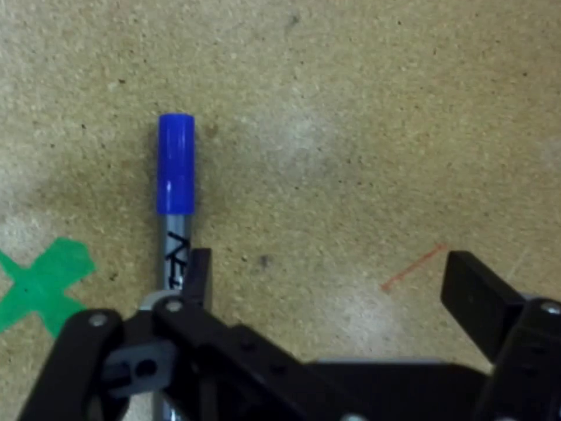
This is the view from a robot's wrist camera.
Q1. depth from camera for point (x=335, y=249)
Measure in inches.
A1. 9.3 in

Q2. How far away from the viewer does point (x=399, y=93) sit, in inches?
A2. 9.9 in

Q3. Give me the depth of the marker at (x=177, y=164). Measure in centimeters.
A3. 18.9 cm

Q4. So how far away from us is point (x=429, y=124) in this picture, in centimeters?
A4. 26.0 cm

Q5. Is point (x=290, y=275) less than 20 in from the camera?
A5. yes

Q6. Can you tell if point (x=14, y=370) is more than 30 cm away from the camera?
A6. no

